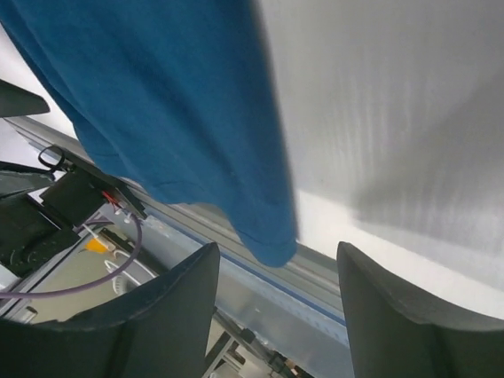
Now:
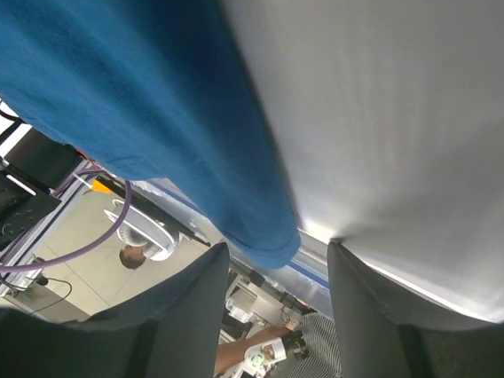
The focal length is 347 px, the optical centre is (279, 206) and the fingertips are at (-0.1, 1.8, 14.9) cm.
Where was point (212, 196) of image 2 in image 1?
[236, 201]
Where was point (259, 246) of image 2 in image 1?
[267, 240]
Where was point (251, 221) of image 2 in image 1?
[264, 216]
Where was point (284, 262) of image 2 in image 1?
[285, 259]
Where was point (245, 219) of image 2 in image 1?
[259, 216]
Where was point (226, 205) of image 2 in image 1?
[246, 208]
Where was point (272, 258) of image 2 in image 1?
[276, 253]
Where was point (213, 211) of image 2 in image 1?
[235, 215]
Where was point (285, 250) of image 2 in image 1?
[286, 247]
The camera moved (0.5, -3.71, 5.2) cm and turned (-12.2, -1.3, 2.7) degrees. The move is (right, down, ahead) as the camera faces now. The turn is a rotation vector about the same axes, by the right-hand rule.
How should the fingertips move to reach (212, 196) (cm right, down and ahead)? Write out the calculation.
Same point in image 1: (236, 201)
Lens distortion: small
With the camera's turn undone = (236, 201) rotated by (12.2, 1.3, -2.7) degrees = (241, 128)
Shift in y = 128 − 196 = -68 px
Pixels from centre = 128 − 206 = -78 px
Depth = (focal length × move down − pixels from centre × move ahead) ÷ shift = (347 × (-3.71) − (-78) × 5.2) ÷ (-68) = (-1287.37 − (-405.6)) ÷ (-68) = -881.77 ÷ (-68) = 13.0 cm
Right of the camera = (x − centre x) × depth ÷ focal length = (212 − 279) × 13.0 ÷ 347 = -2.5 cm
Down from the camera = (y − centre y) × depth ÷ focal length = (196 − 206) × 13.0 ÷ 347 = -0.4 cm
Offset = (right, down, depth) − fingertips = (-2.5, -0.4, 13.0) − (-0.1, 1.8, 14.9) = (-2.4, -2.2, -1.9) cm
Between the fingers? no
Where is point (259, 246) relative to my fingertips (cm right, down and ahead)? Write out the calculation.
Same point in image 1: (267, 240)
Lens distortion: small
With the camera's turn undone = (267, 240) rotated by (12.2, 1.3, -2.7) degrees = (275, 166)
Shift in y = 166 − 246 = -80 px
Pixels from centre = 166 − 206 = -40 px
Depth = (focal length × move down − pixels from centre × move ahead) ÷ shift = (347 × (-3.71) − (-40) × 5.2) ÷ (-80) = (-1287.37 − (-208)) ÷ (-80) = -1079.37 ÷ (-80) = 13.5 cm
Right of the camera = (x − centre x) × depth ÷ focal length = (259 − 279) × 13.5 ÷ 347 = -0.8 cm
Down from the camera = (y − centre y) × depth ÷ focal length = (246 − 206) × 13.5 ÷ 347 = 1.6 cm
Offset = (right, down, depth) − fingertips = (-0.8, 1.6, 13.5) − (-0.1, 1.8, 14.9) = (-0.7, -0.2, -1.4) cm
Between the fingers? maybe
